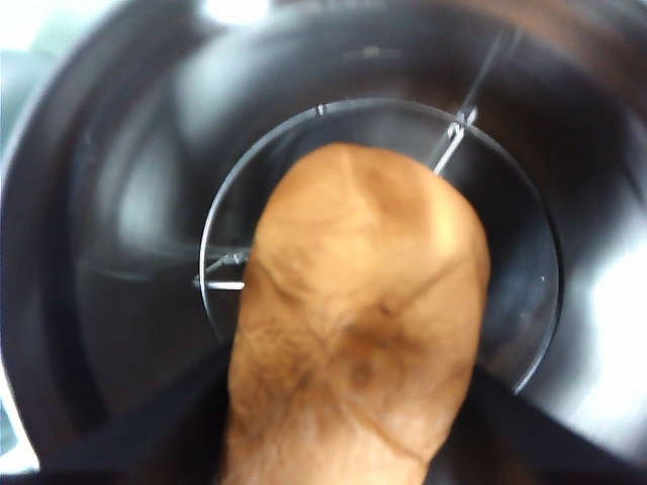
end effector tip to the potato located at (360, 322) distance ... 4.0 cm
